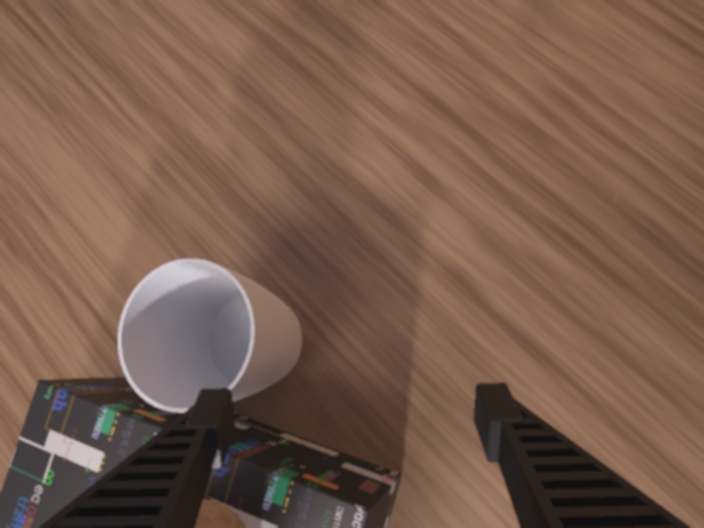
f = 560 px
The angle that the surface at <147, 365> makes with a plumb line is 2 deg.
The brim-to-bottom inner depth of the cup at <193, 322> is 0.051 m.
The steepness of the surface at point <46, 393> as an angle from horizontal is 1 deg.
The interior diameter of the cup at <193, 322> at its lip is 0.047 m.
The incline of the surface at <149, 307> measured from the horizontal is 88 deg.
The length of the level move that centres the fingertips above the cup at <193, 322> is 0.065 m.
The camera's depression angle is 72 deg.
